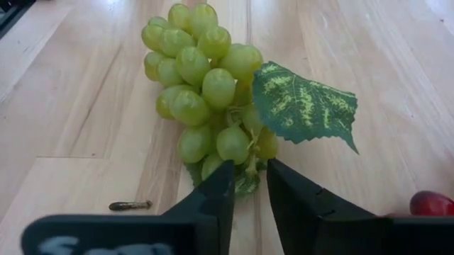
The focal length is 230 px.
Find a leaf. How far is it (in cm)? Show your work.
Location: (306, 109)
Edges: (252, 90), (351, 129)
Size in the image = sqrt((351 - 252)**2 + (129 - 90)**2) = 106 px
Physical size ~ 4.3 cm
Distance from the camera = focal length * physical size / size in the image = 230 * 4.3 / 106 = 9.3 cm
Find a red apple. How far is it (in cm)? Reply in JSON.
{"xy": [430, 204], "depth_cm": 10.9}
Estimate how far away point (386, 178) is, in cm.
13.6
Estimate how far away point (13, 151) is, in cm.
14.7
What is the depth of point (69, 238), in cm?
3.5
